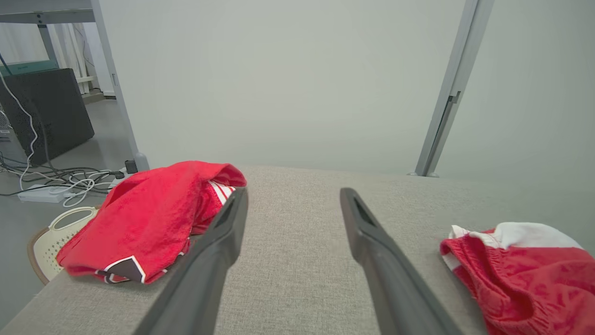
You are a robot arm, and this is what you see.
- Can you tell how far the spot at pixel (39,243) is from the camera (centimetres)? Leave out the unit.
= 57.1
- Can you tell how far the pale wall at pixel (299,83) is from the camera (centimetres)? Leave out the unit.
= 68.4
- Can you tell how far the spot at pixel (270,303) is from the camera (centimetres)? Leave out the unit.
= 21.3
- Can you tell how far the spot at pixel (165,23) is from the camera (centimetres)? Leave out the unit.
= 64.0
